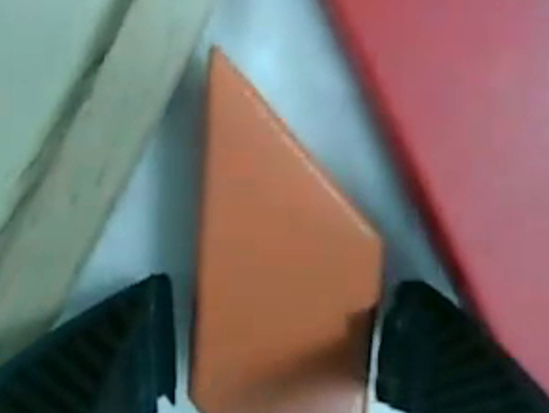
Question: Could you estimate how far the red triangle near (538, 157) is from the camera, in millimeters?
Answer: Maybe 120 mm.

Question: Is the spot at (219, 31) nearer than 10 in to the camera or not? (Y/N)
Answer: Y

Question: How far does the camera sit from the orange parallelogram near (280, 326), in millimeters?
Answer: 121 mm, roughly.

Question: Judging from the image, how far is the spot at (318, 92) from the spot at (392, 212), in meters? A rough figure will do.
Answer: The distance is about 0.02 m.

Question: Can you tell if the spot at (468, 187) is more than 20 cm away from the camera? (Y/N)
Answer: N

